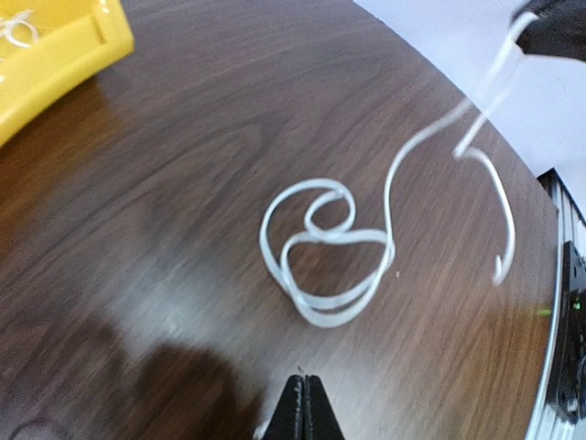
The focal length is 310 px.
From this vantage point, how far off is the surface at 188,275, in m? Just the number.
0.118
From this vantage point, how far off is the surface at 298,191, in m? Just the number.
0.154
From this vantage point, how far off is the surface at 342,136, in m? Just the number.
0.183
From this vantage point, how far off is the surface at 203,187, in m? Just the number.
0.135
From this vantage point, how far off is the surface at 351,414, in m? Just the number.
0.118
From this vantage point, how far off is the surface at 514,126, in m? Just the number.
0.329
